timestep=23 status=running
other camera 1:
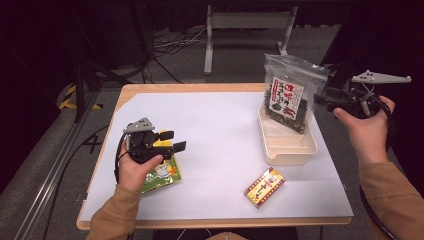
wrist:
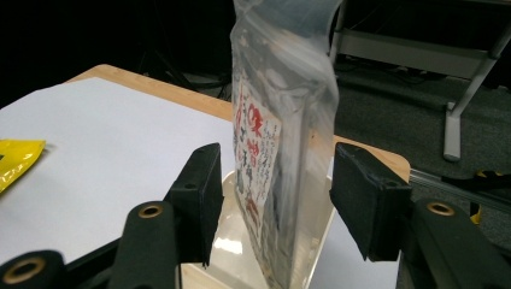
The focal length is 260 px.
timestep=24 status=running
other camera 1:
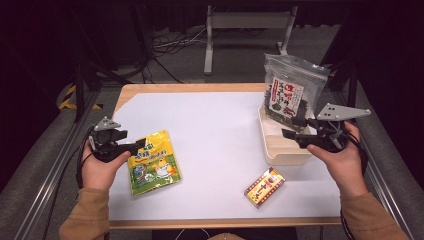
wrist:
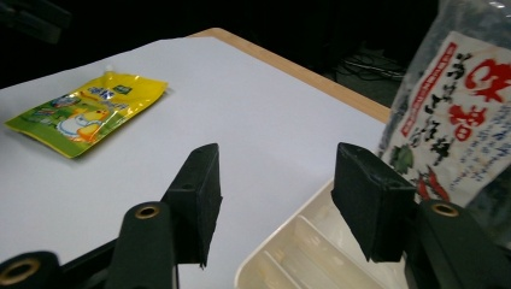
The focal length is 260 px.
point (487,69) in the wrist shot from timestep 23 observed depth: 131.5 centimeters
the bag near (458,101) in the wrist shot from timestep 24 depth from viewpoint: 17.7 centimeters
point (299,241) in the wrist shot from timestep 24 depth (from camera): 26.5 centimeters
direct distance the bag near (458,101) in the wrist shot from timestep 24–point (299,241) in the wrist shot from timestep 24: 18.1 centimeters
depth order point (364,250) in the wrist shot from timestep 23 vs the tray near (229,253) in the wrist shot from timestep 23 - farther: the tray near (229,253) in the wrist shot from timestep 23
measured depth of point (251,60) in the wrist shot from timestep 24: 56.7 centimeters
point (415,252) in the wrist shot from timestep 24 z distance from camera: 6.5 centimeters
